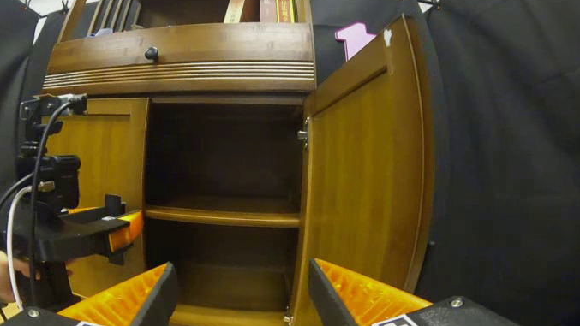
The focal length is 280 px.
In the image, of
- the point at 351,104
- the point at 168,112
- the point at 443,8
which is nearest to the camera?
the point at 351,104

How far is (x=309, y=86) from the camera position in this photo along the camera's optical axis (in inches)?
17.52

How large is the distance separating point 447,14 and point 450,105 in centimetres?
50.1

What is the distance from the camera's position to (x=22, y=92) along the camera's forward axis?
0.781m

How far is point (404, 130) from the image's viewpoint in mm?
178

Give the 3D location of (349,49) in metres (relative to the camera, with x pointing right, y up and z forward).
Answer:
(0.253, 0.489, 0.967)

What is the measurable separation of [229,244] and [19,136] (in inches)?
44.01

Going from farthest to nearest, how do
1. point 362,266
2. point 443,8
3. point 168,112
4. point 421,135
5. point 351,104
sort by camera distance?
point 443,8, point 168,112, point 351,104, point 362,266, point 421,135

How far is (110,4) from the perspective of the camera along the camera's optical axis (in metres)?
0.582

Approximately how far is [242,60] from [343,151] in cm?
27.3

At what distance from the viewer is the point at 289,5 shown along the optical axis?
1.932ft

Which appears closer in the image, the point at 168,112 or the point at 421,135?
the point at 421,135

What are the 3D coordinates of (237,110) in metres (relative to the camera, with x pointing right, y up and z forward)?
(-0.105, 0.120, 0.539)

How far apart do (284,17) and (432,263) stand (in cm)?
114.2

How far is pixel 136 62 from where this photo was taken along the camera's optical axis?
42.4cm

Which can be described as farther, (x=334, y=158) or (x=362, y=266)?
(x=334, y=158)

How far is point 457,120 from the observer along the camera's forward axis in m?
0.948

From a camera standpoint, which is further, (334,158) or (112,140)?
(112,140)

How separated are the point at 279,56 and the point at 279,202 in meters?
0.397

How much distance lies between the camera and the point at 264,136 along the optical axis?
824mm

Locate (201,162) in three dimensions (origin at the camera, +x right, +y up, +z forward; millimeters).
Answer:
(-271, 1, 813)

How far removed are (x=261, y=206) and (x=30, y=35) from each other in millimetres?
1475

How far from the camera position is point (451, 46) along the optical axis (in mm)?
943
